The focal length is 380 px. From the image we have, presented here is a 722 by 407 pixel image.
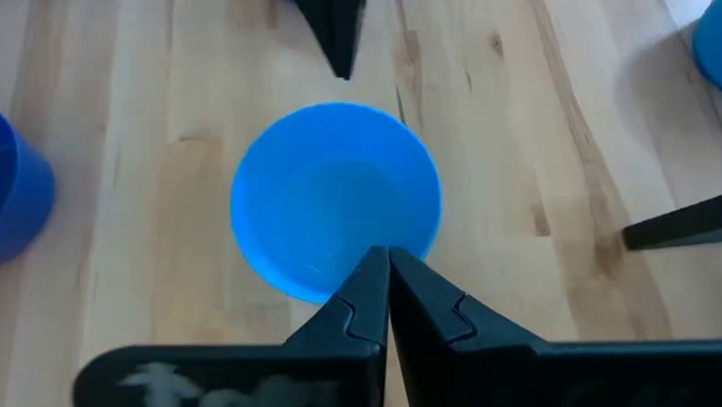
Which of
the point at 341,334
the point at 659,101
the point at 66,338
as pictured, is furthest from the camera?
the point at 659,101

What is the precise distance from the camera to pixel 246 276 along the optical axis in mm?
249

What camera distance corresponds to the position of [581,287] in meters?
0.242

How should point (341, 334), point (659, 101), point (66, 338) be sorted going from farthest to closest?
point (659, 101) → point (66, 338) → point (341, 334)

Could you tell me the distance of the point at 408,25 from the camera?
1.004 feet

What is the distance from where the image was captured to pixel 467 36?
30.1 centimetres

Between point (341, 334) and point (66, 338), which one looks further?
point (66, 338)

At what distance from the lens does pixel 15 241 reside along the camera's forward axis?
0.242m

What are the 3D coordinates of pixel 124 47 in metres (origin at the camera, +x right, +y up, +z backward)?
(-0.191, 0.126, -0.305)

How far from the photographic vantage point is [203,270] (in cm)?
25.0

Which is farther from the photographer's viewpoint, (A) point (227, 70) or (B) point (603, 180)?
(A) point (227, 70)

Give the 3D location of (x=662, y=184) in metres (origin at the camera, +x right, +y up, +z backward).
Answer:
(0.208, 0.013, -0.261)

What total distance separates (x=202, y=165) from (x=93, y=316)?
0.119 metres

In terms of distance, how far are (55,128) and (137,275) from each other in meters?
0.138

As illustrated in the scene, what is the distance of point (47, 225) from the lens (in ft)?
0.857

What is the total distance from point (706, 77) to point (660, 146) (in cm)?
7.2

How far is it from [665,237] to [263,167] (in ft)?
0.779

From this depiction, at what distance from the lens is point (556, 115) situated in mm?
279

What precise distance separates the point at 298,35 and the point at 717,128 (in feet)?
1.046

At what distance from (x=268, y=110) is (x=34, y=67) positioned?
198 millimetres

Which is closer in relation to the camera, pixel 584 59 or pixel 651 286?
pixel 651 286

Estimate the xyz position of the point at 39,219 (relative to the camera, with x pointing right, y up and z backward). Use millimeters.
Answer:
(-216, -11, -252)

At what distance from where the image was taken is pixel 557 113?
0.279 meters
